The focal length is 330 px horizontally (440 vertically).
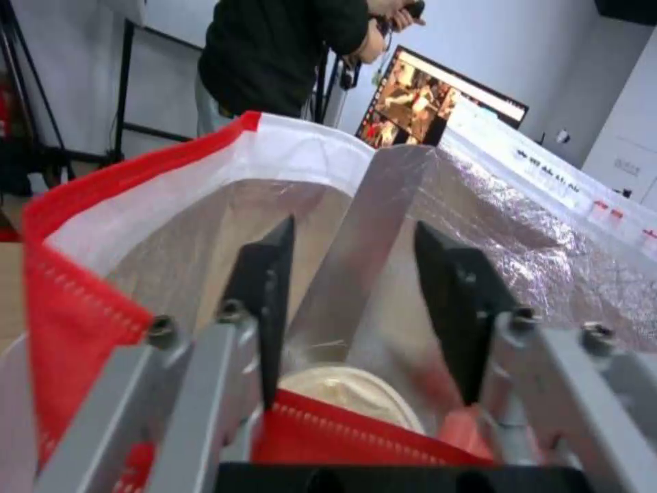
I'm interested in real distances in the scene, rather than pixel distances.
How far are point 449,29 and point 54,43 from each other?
3.406m

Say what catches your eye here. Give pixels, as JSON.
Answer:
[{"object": "pale bowl", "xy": [350, 398]}]

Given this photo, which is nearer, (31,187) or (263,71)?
(263,71)

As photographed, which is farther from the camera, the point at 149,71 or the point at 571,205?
the point at 149,71

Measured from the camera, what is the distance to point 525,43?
404.5cm

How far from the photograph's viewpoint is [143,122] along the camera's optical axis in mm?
2397

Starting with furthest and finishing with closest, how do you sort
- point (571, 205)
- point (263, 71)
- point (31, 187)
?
point (31, 187)
point (263, 71)
point (571, 205)

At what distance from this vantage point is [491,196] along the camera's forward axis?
283 millimetres

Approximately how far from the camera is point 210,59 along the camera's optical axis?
2.979 ft

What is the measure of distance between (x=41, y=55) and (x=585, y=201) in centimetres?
274.3

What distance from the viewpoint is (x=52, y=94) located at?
2102mm

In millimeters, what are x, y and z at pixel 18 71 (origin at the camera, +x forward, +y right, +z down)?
(1778, -1656, -716)

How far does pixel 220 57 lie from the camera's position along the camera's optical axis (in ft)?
2.877

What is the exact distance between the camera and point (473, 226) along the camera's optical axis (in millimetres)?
291

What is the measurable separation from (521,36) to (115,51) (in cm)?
429.9

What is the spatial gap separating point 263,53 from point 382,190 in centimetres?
71.1

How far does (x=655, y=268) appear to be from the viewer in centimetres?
22.8

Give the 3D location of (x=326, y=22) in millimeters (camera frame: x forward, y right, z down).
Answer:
(859, -3, -440)
